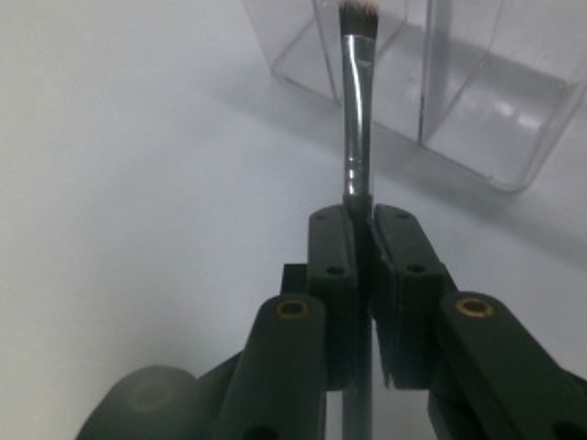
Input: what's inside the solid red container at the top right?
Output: the container is clear, not red.
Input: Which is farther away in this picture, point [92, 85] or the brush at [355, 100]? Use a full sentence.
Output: Seen from the camera, of point [92, 85] and the brush at [355, 100] the further one is point [92, 85].
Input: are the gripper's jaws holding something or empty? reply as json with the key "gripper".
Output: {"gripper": "holding something"}
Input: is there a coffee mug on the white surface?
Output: no, there's no coffee mug in view.
